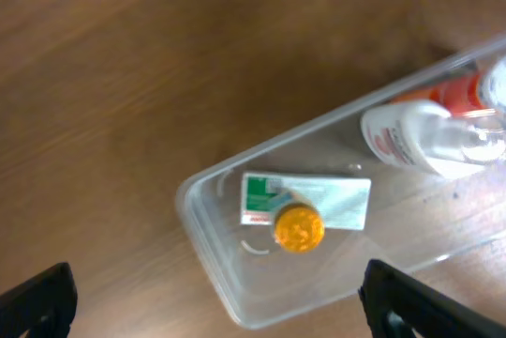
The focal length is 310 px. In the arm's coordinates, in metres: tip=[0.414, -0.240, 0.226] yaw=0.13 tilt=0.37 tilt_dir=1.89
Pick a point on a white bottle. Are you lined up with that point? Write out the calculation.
White bottle: pixel (425, 141)
Spot straight below the gripper: (236, 180)
Error right in the image ≈ 0.132 m
Error up in the image ≈ 0.044 m
Image right, in the arm's axes = (cos(yaw), sin(yaw)) = (cos(0.13), sin(0.13)) = (0.992, 0.130)
Image up, in the arm's axes = (-sin(yaw), cos(yaw)) = (-0.130, 0.992)
Move = error right * image right + error up * image up = 0.132 * (0.992, 0.130) + 0.044 * (-0.130, 0.992) = (0.125, 0.061) m
Target = tip + move = (0.414, -0.240) + (0.125, 0.061) = (0.539, -0.179) m
Distance to move = sqrt(0.125^2 + 0.061^2) = 0.139 m
Lined up (within 0.02 m)? 0.139 >= 0.02, so no
